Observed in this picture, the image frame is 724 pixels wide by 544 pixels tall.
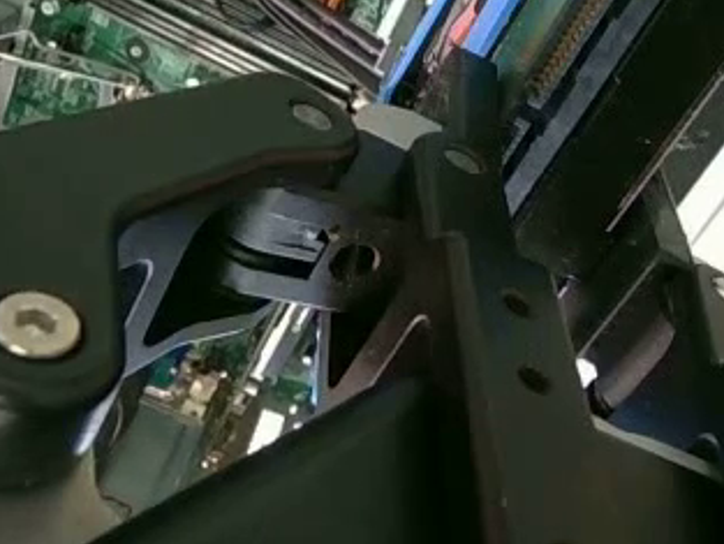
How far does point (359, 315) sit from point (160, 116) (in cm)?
3.6

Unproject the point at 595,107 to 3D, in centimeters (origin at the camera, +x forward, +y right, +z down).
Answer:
(12.6, 3.3, -2.3)

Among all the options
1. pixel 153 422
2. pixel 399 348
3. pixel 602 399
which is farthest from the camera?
pixel 153 422

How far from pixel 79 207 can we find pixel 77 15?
386mm

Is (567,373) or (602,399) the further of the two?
(602,399)

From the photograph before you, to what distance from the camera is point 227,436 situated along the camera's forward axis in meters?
0.507

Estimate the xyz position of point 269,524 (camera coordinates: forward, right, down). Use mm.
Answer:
(68, -6, 18)

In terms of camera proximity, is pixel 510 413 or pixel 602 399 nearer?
pixel 510 413

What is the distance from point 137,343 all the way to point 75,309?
2.8cm

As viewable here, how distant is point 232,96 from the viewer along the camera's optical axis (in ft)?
0.351

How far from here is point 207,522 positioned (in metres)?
0.066

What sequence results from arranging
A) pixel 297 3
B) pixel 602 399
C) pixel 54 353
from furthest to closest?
pixel 297 3, pixel 602 399, pixel 54 353

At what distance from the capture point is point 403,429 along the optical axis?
0.080 meters

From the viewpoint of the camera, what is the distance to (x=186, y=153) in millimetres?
95

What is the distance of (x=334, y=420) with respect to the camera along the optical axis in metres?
0.079

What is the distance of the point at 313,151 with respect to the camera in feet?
0.343

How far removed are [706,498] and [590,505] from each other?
0.022m

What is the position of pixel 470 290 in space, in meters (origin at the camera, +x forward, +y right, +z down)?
(0.089, 0.011, 0.002)

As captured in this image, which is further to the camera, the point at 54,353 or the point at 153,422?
the point at 153,422

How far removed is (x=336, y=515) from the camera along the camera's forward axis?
2.79 inches

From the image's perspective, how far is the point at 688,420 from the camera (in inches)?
4.07

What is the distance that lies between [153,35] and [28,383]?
0.392m
